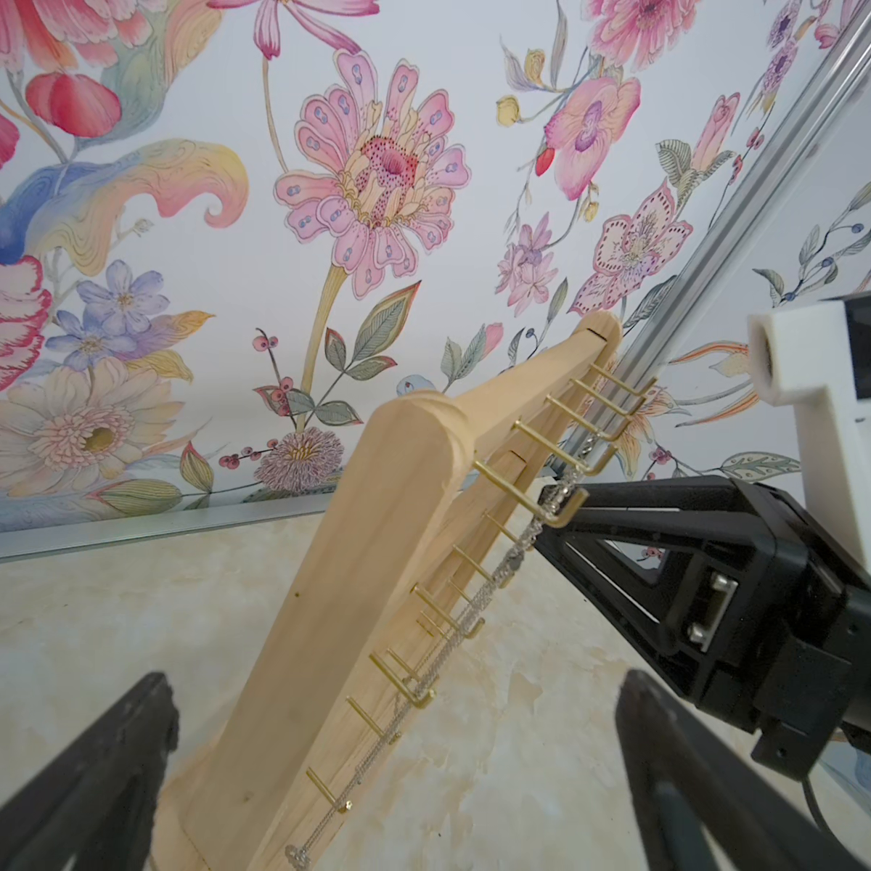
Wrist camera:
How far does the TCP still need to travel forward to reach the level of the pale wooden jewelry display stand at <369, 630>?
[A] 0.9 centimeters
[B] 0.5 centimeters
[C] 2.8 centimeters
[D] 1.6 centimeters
[C] 2.8 centimeters
